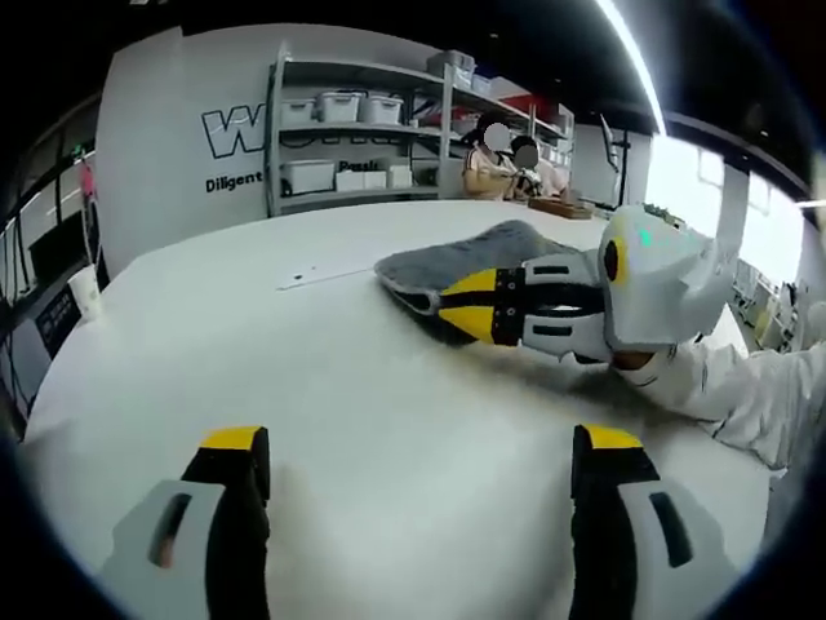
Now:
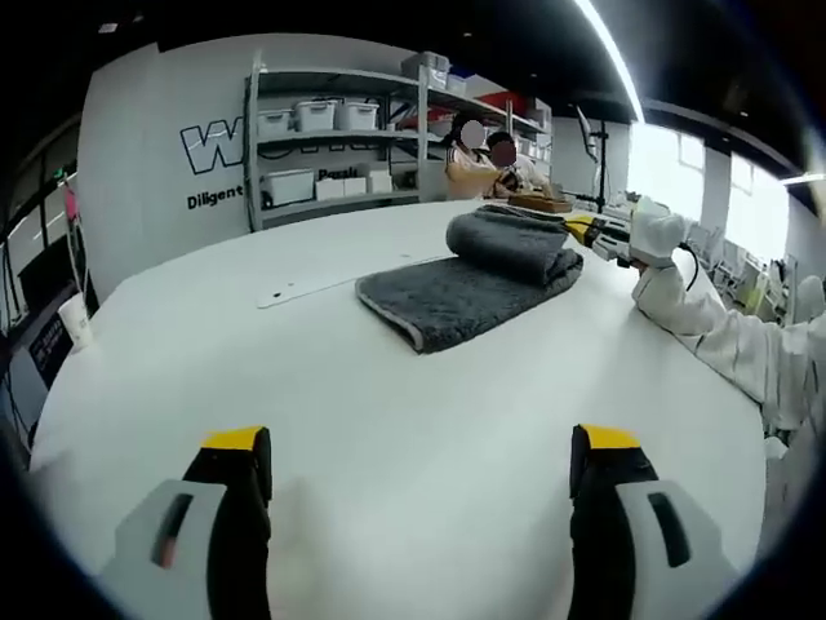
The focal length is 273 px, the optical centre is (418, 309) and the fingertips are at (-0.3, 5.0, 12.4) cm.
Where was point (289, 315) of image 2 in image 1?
[309, 299]
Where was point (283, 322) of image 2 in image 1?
[302, 305]
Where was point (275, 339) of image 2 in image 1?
[293, 321]
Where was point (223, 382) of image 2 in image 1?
[234, 365]
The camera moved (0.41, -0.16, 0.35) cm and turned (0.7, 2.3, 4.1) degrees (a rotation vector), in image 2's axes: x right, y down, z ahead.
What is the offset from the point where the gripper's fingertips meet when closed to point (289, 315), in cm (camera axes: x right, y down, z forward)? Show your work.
Same point in image 1: (309, 299)
Lens distortion: small
Corrected for the turn = (309, 299) rotated by (-0.7, -2.3, -4.1) degrees = (296, 311)
Disparity in x = 296 - 289 = 7 px, too small to triangulate
Estimated depth ≈ 29.1 cm
Right of the camera ≈ -14.9 cm
Down from the camera ≈ 0.7 cm
Offset = (right, down, depth) - fingertips = (-14.9, 0.7, 29.1) - (-0.3, 5.0, 12.4) = (-14.6, -4.3, 16.7) cm
Between the fingers? no
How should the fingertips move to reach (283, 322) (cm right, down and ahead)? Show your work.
Same point in image 1: (302, 305)
Lens distortion: small
Corrected for the turn = (302, 305) rotated by (-0.7, -2.3, -4.1) degrees = (289, 317)
Disparity in x = 289 - 283 = 6 px, too small to triangulate
Estimated depth ≈ 27.9 cm
Right of the camera ≈ -15.1 cm
Down from the camera ≈ 1.4 cm
Offset = (right, down, depth) - fingertips = (-15.1, 1.4, 27.9) - (-0.3, 5.0, 12.4) = (-14.8, -3.6, 15.5) cm
Between the fingers? no
